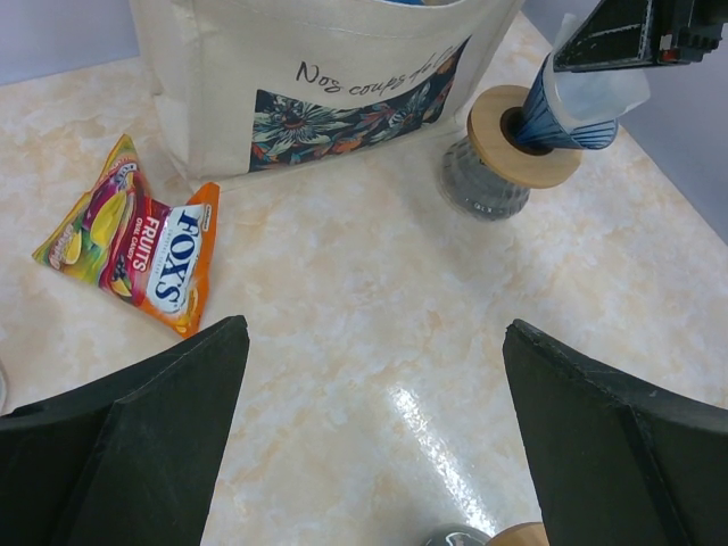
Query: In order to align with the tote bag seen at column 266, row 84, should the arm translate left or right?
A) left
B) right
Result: A
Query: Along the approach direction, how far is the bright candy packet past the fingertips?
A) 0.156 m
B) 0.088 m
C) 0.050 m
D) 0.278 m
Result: A
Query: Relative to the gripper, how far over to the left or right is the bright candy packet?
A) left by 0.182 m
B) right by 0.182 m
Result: A
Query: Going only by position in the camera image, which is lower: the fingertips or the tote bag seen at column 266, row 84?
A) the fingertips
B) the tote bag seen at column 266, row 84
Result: A
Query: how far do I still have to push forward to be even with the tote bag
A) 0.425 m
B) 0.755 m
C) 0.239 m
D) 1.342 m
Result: C
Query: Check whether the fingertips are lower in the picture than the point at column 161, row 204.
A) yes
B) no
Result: A
